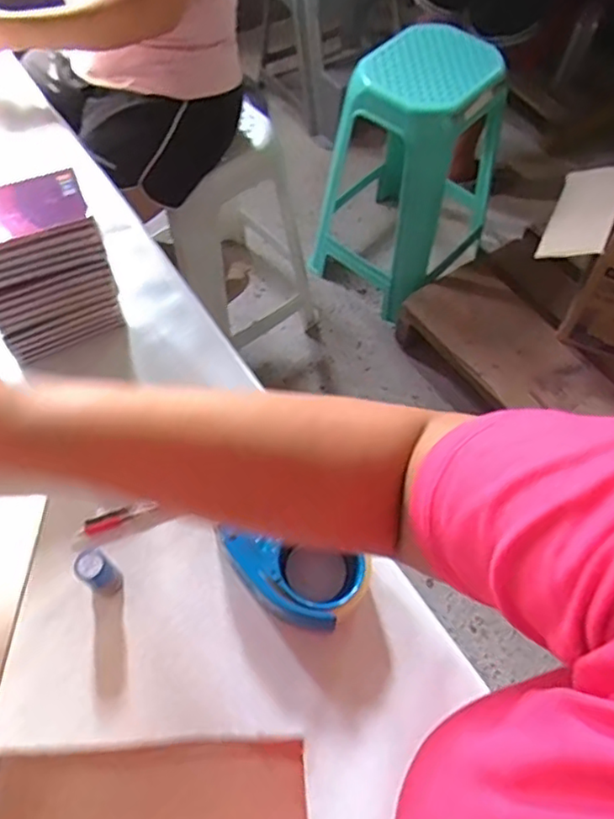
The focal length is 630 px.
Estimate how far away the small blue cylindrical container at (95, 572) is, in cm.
57.4
